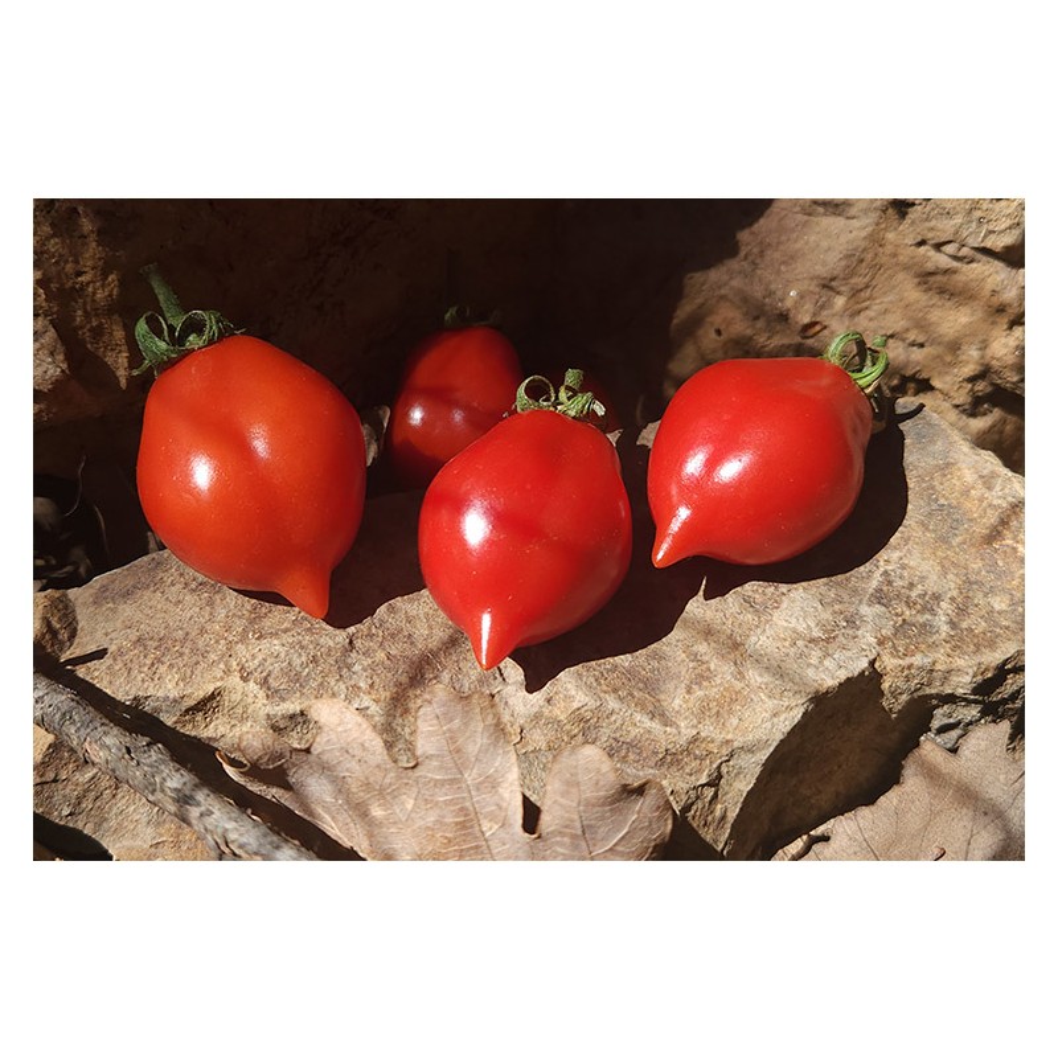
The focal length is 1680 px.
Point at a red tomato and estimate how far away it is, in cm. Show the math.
Location: (253, 470)
Edge pixels: (197, 351), (322, 615)
Span in the image = sqrt((322 - 197)^2 + (615 - 351)^2) = 292 px
True span ≈ 6.6 cm
Depth = focal length * true span / span in the image = 1680 * 6.6 / 292 = 38.0 cm
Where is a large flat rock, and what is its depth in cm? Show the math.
Location: (650, 663)
Edge pixels: (81, 669), (1020, 636)
Span in the image = sqrt((1020 - 81)^2 + (669 - 636)^2) = 940 px
True span ≈ 21.5 cm
Depth = focal length * true span / span in the image = 1680 * 21.5 / 940 = 38.4 cm
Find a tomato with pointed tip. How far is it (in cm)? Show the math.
Location: (525, 532)
Edge pixels: (475, 656), (575, 418)
Span in the image = sqrt((575 - 475)^2 + (656 - 418)^2) = 258 px
True span ≈ 5.7 cm
Depth = focal length * true span / span in the image = 1680 * 5.7 / 258 = 37.1 cm
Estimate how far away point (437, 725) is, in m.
0.364
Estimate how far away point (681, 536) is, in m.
0.378
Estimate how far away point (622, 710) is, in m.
0.371
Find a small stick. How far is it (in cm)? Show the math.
Location: (155, 776)
Edge pixels: (33, 692), (314, 858)
Span in the image = sqrt((314 - 33)^2 + (858 - 692)^2) = 326 px
True span ≈ 7.1 cm
Depth = focal length * true span / span in the image = 1680 * 7.1 / 326 = 36.6 cm
